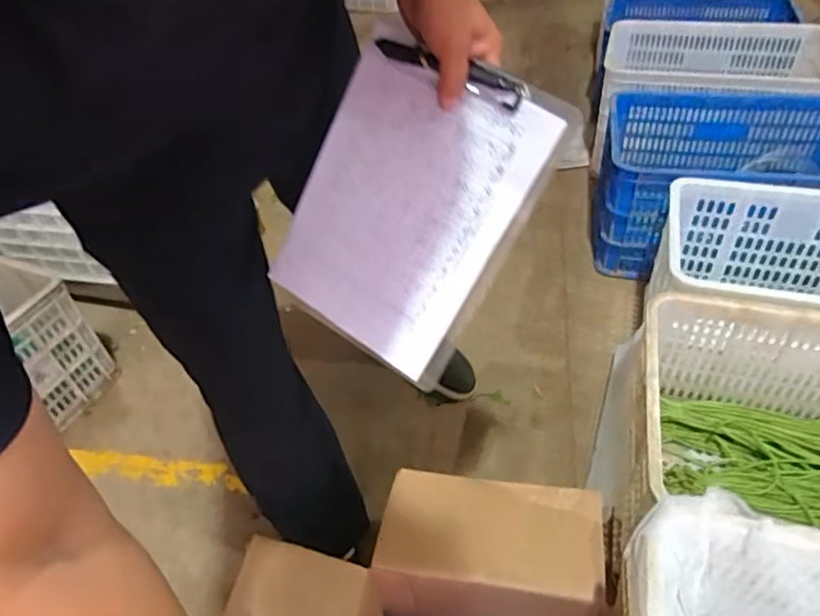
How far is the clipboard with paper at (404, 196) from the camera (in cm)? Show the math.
Opposite edges: (491, 67), (354, 343)
Actual size: about 31.4 cm
Apparent size = sqrt((491 - 354)^2 + (343 - 67)^2) = 308 px
Focal length: about 560 px
Distance from the camera = focal length * actual size / apparent size = 560 * 31.4 / 308 = 57.1 cm
